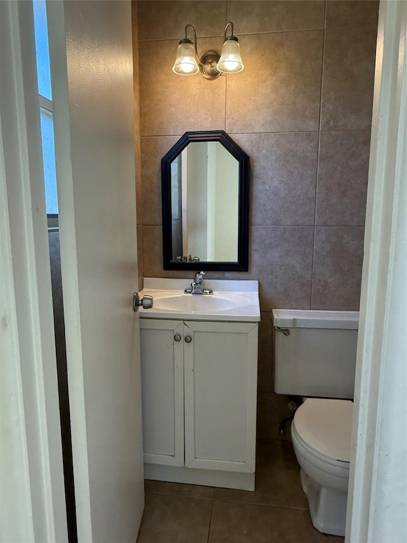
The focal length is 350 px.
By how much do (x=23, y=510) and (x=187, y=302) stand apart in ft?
4.12

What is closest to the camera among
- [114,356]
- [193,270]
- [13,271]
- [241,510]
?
[13,271]

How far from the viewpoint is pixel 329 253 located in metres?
1.87

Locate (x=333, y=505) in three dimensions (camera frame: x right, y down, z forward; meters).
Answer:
(0.54, 0.98, 1.48)

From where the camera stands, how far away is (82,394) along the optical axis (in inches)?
33.4

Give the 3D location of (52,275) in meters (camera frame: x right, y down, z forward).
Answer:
(-0.40, 0.01, 0.95)

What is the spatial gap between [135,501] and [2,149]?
1330 mm

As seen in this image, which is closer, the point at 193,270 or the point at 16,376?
the point at 16,376

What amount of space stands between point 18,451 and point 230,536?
1189 millimetres

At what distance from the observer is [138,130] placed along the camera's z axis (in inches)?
73.9

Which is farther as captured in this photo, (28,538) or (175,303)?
(175,303)

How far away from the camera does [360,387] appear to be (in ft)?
2.29

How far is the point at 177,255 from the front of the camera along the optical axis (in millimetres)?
1968

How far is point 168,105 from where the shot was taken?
73.0 inches

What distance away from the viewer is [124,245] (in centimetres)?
116

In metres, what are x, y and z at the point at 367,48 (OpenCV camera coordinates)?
(0.78, -1.06, 1.69)

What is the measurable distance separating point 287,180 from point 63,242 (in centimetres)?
135

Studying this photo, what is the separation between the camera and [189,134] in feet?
6.06

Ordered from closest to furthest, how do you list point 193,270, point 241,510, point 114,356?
point 114,356 < point 241,510 < point 193,270

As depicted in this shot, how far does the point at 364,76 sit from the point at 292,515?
2066 millimetres

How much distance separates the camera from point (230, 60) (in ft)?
5.37

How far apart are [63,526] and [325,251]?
1589mm

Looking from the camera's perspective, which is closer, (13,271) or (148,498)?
(13,271)
